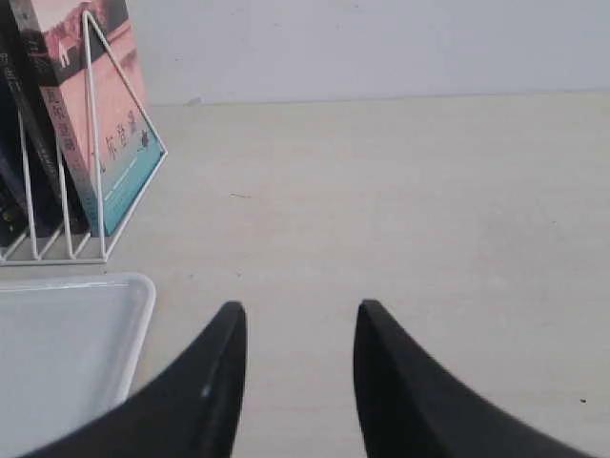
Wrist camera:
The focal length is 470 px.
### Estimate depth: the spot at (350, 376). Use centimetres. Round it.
Looks like 30 centimetres.

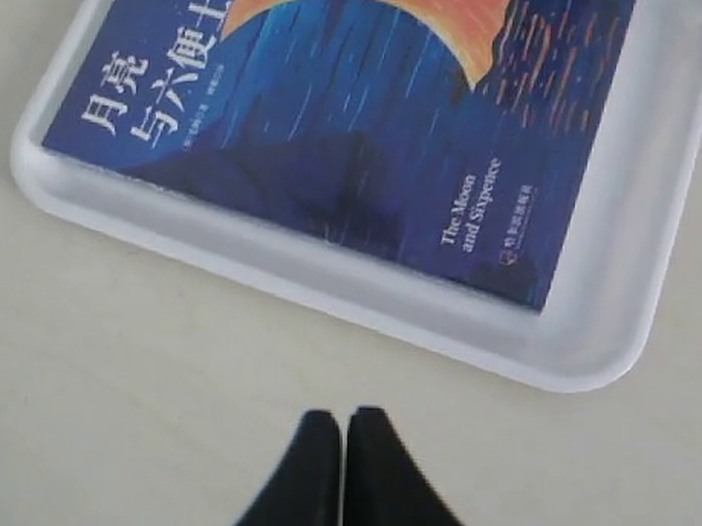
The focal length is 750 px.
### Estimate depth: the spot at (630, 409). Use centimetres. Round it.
Looks like 28 centimetres.

